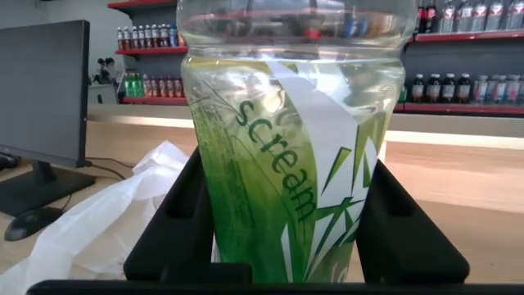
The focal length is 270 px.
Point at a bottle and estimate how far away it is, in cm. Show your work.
Position in the image: (448, 83)
Opposite edges: (449, 74), (449, 102)
Span in the image = 102 - 74 = 28 px
Actual span ≈ 17.4 cm
Distance from the camera = focal length × actual span / span in the image = 270 × 17.4 / 28 = 167.8 cm
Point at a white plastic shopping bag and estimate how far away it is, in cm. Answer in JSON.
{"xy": [84, 245], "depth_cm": 39.0}
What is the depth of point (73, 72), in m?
0.483
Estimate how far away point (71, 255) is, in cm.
37.3
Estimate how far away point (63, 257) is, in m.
0.363
